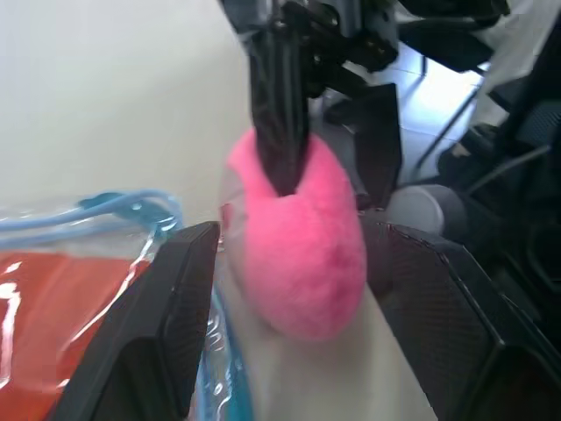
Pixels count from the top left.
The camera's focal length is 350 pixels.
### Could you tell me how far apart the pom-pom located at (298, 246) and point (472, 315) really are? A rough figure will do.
About 6 cm, straight-line.

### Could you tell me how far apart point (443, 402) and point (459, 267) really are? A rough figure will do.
About 3 cm, straight-line.

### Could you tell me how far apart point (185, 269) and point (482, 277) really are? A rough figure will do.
About 6 cm, straight-line.

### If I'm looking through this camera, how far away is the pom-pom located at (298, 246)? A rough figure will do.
11 cm from the camera.

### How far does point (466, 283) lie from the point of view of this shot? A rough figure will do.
Depth: 7 cm.

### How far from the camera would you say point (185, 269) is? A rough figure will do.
It's about 7 cm away.

